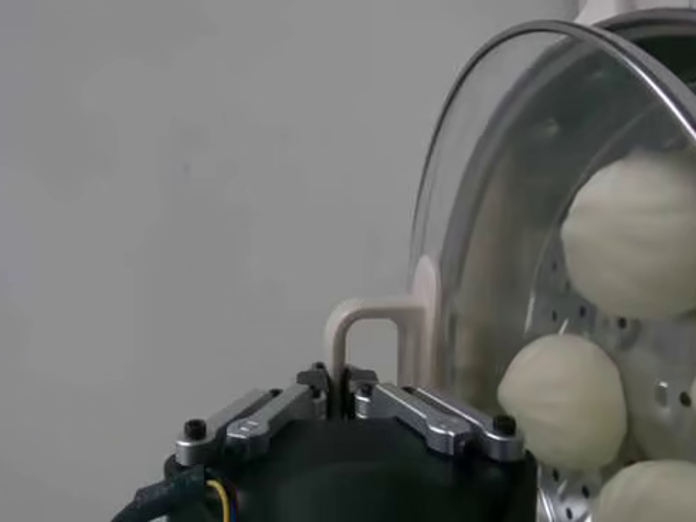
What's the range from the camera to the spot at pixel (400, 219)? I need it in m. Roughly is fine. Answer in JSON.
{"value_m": 0.51}
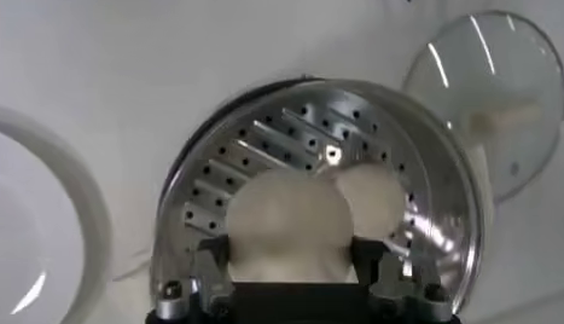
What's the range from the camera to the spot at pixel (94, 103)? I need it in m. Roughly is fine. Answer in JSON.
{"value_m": 0.47}
